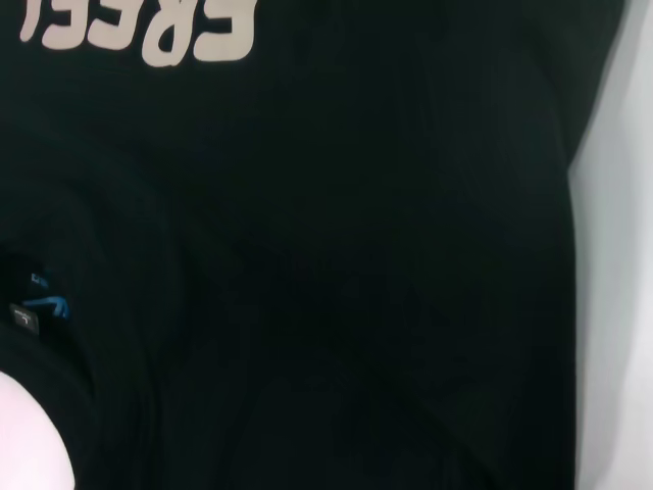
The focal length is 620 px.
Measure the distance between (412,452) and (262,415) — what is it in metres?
0.063

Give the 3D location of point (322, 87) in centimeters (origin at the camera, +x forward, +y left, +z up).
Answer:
(25.5, 0.4, 6.6)

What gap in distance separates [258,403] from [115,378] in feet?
0.252

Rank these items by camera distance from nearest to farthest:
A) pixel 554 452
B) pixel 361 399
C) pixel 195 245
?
pixel 554 452 < pixel 361 399 < pixel 195 245

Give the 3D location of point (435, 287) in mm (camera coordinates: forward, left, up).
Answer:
(218, -36, -15)

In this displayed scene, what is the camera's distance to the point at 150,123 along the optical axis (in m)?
0.300

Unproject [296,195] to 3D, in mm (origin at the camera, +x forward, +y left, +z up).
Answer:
(252, 15, 21)

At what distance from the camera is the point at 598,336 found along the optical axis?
7.51 inches

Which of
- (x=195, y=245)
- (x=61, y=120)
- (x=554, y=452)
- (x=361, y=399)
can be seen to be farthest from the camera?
(x=61, y=120)

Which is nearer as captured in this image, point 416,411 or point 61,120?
point 416,411

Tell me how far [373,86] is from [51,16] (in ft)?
0.726

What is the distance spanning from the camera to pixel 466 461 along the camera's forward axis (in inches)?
8.03

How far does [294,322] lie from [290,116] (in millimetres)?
86

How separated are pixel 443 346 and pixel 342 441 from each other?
0.171 feet

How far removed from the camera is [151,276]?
0.280 meters

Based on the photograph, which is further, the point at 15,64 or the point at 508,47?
the point at 15,64

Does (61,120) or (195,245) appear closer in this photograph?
(195,245)

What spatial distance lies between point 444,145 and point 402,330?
0.225 feet

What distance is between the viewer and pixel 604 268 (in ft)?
0.633

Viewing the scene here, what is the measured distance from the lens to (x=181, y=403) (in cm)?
26.1

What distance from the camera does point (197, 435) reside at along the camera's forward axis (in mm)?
256

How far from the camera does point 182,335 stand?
267mm

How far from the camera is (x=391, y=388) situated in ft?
0.724
